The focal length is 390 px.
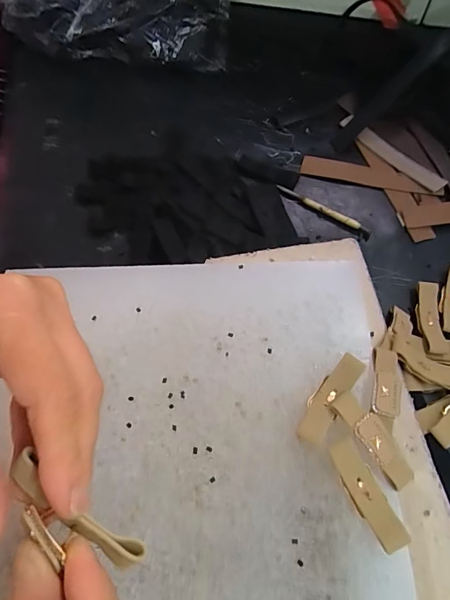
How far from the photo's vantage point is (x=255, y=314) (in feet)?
0.877

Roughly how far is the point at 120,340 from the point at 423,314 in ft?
0.760

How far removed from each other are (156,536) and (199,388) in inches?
3.33

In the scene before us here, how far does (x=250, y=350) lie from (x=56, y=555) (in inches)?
6.11

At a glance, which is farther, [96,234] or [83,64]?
[83,64]

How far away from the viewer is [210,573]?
20.9 cm

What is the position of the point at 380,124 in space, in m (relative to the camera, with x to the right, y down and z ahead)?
(0.153, -0.172, 0.380)

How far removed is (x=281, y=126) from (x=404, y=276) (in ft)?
0.635

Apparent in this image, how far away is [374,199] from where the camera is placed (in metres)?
0.358

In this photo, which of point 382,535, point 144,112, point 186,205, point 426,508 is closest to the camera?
point 382,535

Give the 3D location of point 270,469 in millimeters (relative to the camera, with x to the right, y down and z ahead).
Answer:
(26, 100, 228)

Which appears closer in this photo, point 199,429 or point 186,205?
point 199,429

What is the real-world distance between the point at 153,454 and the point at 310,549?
0.102m

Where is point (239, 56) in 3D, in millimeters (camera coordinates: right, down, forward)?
(15, -265, 423)

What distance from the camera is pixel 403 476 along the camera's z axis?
21.8cm

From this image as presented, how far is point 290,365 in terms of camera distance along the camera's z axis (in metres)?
0.254

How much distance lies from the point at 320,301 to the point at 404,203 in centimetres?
15.9

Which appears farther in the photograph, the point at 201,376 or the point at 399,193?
the point at 399,193

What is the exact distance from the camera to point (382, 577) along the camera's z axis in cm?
20.6

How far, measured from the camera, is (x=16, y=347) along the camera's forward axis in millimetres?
130

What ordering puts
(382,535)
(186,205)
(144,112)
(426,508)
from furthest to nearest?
1. (144,112)
2. (186,205)
3. (426,508)
4. (382,535)

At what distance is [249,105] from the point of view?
0.402m

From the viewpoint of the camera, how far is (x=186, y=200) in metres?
0.339
